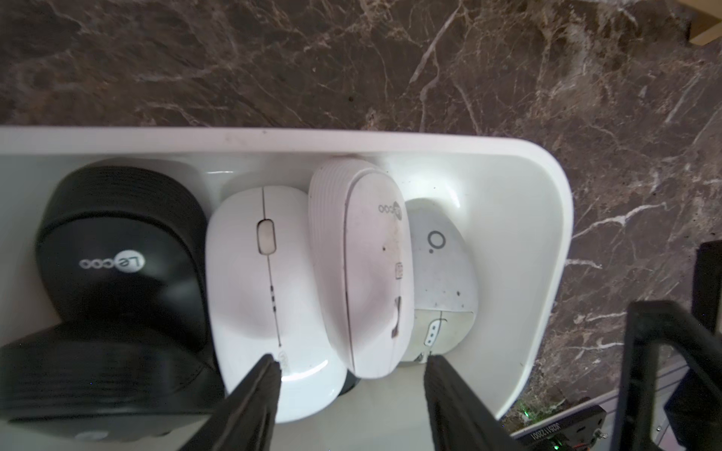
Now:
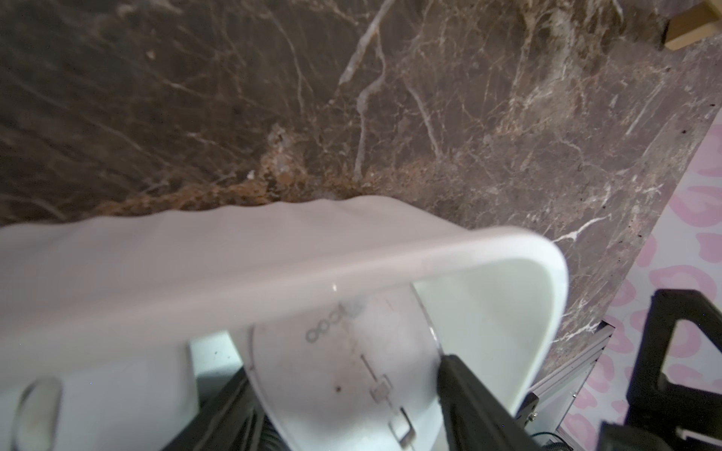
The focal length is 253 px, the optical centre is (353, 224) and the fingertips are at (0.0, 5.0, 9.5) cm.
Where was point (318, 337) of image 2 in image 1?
[383, 211]
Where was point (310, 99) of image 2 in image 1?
[391, 93]
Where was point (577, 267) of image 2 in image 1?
[632, 257]
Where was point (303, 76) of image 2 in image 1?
[388, 78]
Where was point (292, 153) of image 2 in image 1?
[378, 126]
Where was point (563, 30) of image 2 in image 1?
[579, 38]
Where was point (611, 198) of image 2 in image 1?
[661, 185]
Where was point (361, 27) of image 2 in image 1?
[424, 48]
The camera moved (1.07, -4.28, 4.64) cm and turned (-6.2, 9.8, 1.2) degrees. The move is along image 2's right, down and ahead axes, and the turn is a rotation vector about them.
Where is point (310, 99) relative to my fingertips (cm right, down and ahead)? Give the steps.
Match in image 1: (391, 93)
Lens distortion: small, but non-square pixels can throw off triangulation
Estimated depth ≈ 8.5 cm
Right of the camera ≈ -1.4 cm
Down from the camera ≈ -3.9 cm
From the fingertips = (right, down, depth) − fingertips = (-1.4, -3.9, 8.5) − (0.0, 5.0, 9.5) = (-1.4, -8.9, -1.0) cm
Between the fingers? no
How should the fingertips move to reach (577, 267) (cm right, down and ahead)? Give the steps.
Match in image 1: (632, 257)
Lens distortion: small
Corrected for the turn = (632, 257) rotated by (6.2, -9.8, -1.2) degrees = (550, 222)
Parallax in y = 222 − 267 = -45 px
Pixels from centre = 222 − 224 = -2 px
Depth = (focal length × move down − pixels from centre × move ahead) ÷ parallax = (253 × (-4.28) − (-2) × 4.64) ÷ (-45) = (-1082.84 − (-9.28)) ÷ (-45) = -1073.56 ÷ (-45) = 23.9 cm
Right of the camera ≈ 21.3 cm
Down from the camera ≈ 3.8 cm
From the fingertips = (right, down, depth) − fingertips = (21.3, 3.8, 23.9) − (0.0, 5.0, 9.5) = (21.3, -1.2, 14.4) cm
Between the fingers? no
